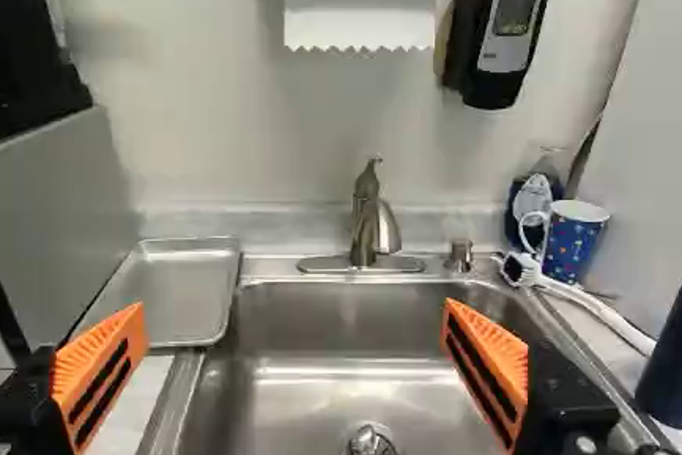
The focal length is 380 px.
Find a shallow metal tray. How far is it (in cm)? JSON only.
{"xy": [183, 279], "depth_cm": 73.1}
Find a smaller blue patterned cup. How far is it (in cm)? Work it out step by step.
Pixel: (575, 224)
Edges: (542, 271), (573, 201)
Size in the image = √((573 - 542)² + (271 - 201)²) = 77 px
True size ≈ 14.0 cm
Distance = focal length · true size / size in the image = 380 · 14.0 / 77 = 69.1 cm
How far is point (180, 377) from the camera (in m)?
0.53
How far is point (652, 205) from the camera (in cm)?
56.1
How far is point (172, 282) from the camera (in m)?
0.72
